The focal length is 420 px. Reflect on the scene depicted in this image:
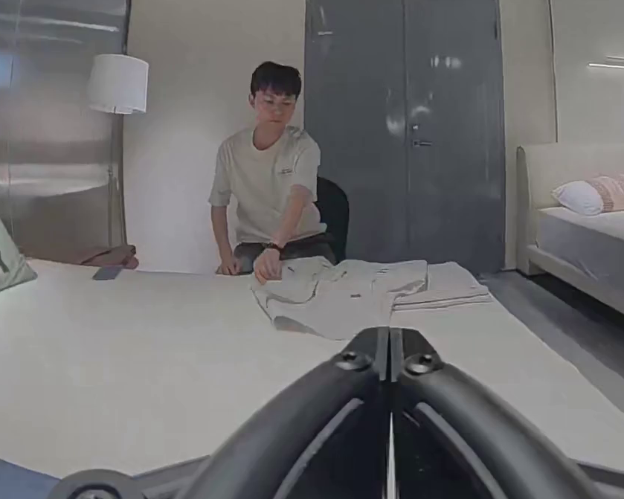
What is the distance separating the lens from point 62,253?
7.459 ft

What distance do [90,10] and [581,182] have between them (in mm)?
3461

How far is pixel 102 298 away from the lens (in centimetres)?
114.4

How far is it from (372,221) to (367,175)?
331 mm

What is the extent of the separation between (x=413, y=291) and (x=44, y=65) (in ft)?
7.328

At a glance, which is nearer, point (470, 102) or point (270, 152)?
point (270, 152)

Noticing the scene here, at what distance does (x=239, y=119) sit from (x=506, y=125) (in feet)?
6.345

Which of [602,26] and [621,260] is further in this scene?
[602,26]

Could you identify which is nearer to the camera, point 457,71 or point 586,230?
point 586,230

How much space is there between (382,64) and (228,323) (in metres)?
2.340

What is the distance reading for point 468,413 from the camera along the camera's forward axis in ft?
0.253

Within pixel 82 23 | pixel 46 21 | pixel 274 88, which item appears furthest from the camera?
pixel 82 23

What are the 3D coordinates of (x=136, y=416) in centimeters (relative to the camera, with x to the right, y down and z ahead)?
(-28.3, 27.2, 62.5)

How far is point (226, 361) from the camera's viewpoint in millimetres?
822

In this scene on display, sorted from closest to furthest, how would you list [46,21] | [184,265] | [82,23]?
[46,21], [82,23], [184,265]

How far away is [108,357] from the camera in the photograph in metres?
0.812

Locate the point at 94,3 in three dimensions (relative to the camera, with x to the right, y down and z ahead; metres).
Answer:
(-1.542, -1.492, 2.282)

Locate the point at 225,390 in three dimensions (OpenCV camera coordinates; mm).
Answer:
(-154, 245, 718)

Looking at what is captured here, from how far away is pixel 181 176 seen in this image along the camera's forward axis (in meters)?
2.928

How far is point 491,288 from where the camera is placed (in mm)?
2644

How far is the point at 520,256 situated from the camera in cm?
285.0

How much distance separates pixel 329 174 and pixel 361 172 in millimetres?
228

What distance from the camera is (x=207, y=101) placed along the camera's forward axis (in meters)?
2.822
